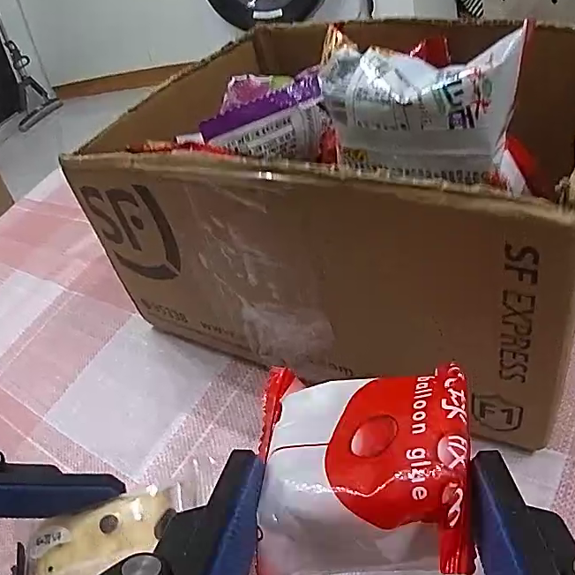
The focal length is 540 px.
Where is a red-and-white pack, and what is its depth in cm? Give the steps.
Pixel: (366, 461)
Edges: (265, 477), (466, 468)
Span in pixels = √((466 − 265)² + (477 − 468)²) = 201 px
Physical span ≈ 4.3 cm
Distance = focal length × physical span ÷ span in pixels = 540 × 4.3 ÷ 201 = 11.6 cm
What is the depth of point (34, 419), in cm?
27.4
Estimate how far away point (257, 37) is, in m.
0.320
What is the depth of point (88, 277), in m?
0.359
